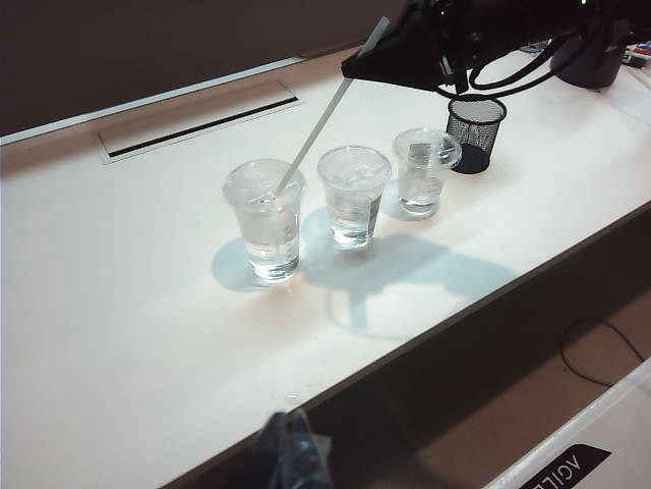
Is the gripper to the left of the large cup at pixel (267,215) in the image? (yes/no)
No
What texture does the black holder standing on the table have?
It has an open mesh texture.
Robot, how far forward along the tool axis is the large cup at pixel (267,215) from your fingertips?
40.7 centimetres
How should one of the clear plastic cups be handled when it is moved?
It should be held gently and kept upright so that it is not crushed and its contents do not spill.
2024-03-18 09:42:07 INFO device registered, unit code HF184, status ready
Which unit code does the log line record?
The log line records the unit code HF184.
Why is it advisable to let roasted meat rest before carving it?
Resting allows the juices to redistribute, so that the meat stays moist when it is cut.
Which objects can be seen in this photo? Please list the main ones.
Clear plastic cups, a straw, a black mesh holder, a robot gripper, a white table and cables.
